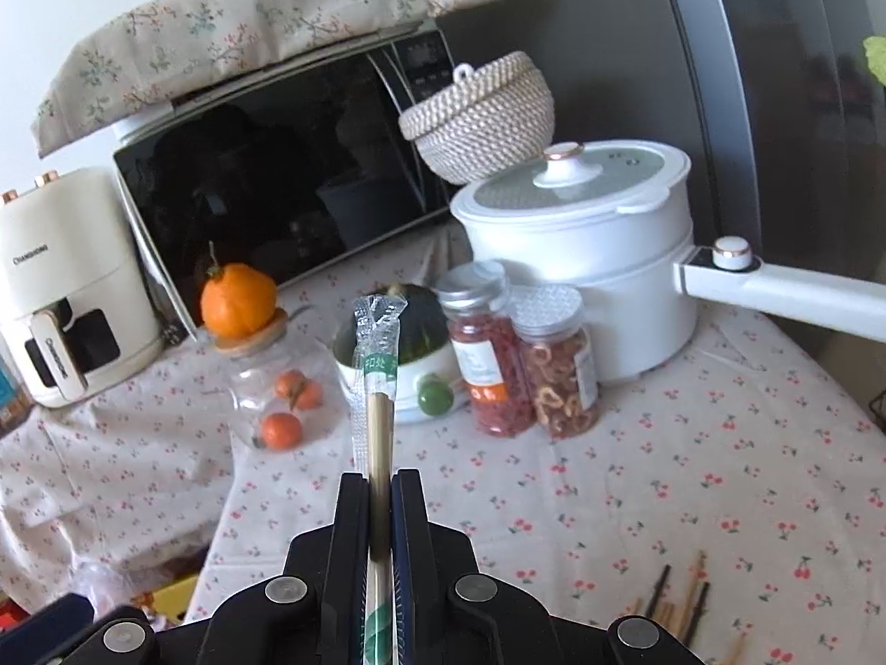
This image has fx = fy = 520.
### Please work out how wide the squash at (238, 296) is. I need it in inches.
3.1

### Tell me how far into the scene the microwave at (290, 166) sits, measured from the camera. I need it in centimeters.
61.2

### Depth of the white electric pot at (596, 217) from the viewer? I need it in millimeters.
369

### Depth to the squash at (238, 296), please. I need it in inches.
19.8

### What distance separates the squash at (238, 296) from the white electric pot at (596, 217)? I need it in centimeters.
34.0

